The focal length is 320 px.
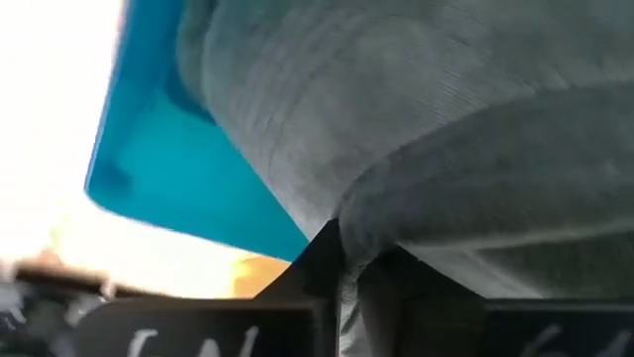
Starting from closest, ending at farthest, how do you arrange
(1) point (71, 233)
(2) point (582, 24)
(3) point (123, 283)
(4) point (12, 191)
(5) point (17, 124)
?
(2) point (582, 24)
(5) point (17, 124)
(4) point (12, 191)
(1) point (71, 233)
(3) point (123, 283)

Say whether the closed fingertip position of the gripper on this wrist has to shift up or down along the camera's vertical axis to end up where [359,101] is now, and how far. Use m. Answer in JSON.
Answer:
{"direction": "up", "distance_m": 0.042}

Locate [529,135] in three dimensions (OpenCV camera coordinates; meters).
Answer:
(0.052, -0.012, 0.079)

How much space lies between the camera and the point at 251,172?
0.22m

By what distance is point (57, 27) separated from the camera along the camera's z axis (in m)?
0.14

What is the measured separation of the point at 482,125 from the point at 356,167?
35 mm

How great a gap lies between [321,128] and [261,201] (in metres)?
0.16

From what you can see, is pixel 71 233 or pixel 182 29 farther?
pixel 71 233

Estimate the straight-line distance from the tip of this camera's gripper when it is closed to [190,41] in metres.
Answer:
0.10

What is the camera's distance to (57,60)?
6.12 inches

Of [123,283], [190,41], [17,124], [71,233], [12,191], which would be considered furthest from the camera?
[123,283]

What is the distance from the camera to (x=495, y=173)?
80 mm

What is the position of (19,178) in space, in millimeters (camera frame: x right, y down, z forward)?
(-219, -3, 231)

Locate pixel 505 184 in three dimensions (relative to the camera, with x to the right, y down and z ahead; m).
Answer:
(0.047, 0.001, 0.080)

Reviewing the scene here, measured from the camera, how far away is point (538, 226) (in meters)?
0.08

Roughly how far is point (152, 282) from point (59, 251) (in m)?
0.11

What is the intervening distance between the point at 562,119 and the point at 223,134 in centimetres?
16.3

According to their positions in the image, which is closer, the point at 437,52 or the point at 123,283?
the point at 437,52

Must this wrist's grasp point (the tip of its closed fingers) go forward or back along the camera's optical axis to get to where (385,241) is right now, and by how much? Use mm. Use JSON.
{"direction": "back", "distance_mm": 24}

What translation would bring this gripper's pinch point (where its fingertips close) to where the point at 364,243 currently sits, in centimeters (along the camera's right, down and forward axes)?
(0.2, -0.2, -2.2)

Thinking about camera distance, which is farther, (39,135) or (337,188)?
(39,135)

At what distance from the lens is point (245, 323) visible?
3.6 cm

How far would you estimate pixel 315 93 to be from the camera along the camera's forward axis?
0.10 metres

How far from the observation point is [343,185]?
0.10 meters

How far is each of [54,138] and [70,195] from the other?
0.07 m

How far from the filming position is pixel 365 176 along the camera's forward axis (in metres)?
0.09

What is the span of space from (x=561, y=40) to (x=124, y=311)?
0.10 meters
